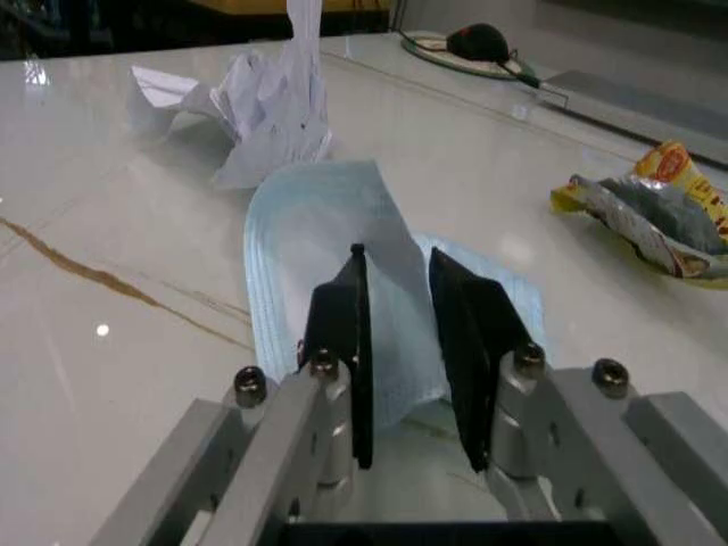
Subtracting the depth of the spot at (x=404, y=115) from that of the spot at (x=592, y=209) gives -11 centimetres.
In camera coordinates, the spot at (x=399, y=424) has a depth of 12 centimetres.
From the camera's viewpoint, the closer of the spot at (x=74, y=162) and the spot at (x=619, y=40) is the spot at (x=74, y=162).
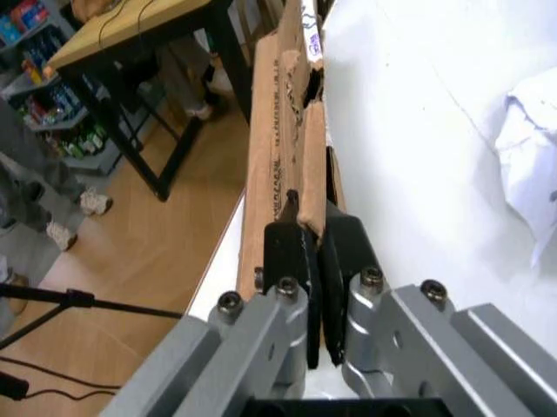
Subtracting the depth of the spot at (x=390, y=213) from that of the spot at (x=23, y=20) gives 162 centimetres.
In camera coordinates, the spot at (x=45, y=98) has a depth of 208 centimetres.
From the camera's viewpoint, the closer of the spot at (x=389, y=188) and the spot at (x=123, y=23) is the spot at (x=389, y=188).
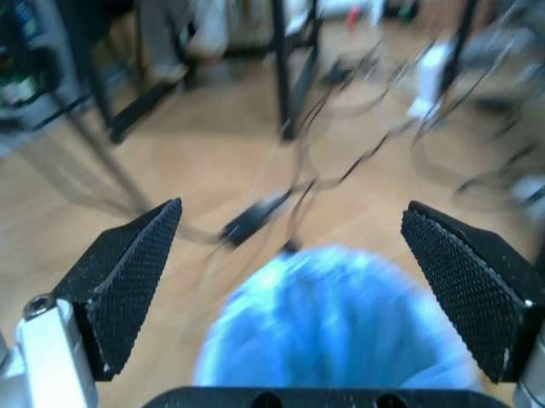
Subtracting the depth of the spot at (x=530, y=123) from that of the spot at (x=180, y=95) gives 80 centimetres.
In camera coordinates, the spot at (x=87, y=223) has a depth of 91 centimetres.
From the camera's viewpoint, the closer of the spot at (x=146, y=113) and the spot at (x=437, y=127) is the spot at (x=437, y=127).
